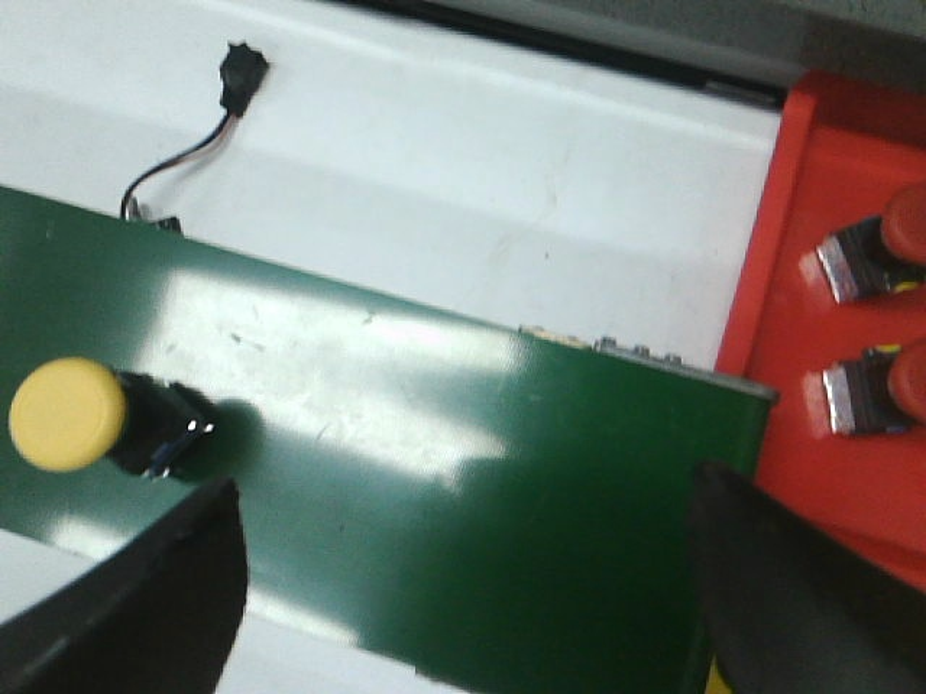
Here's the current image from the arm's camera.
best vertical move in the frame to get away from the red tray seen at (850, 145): down
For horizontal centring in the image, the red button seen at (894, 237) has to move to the left.
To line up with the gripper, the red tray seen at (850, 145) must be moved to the left in this image.
